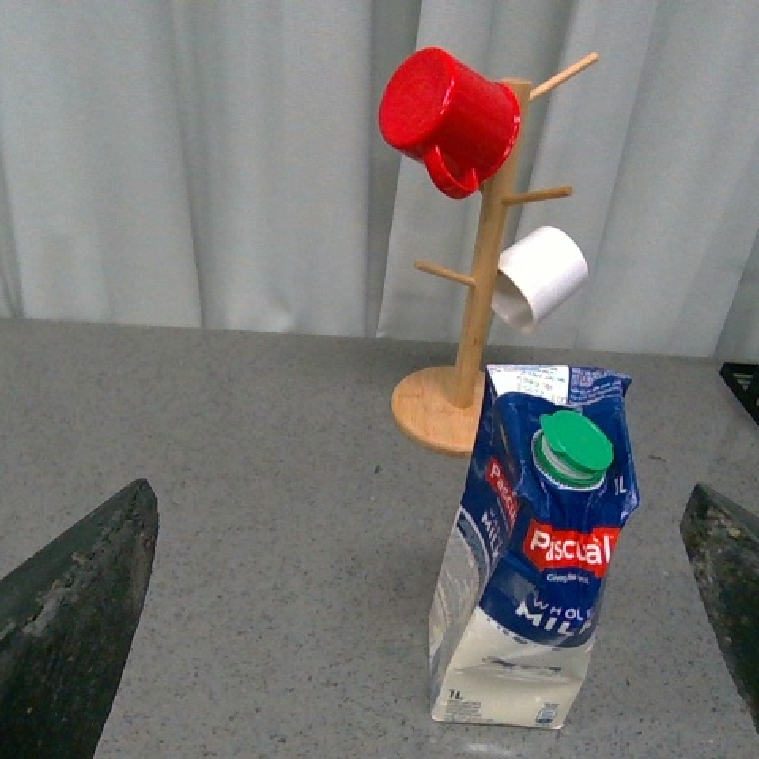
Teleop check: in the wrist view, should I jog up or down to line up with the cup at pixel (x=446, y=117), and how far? I'd say 1.8 centimeters up.
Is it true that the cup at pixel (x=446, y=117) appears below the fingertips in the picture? No.
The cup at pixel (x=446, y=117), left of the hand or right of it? Confirmed: right.
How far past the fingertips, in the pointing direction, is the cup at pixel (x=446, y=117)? Roughly 33.6 centimeters ahead of the tips.
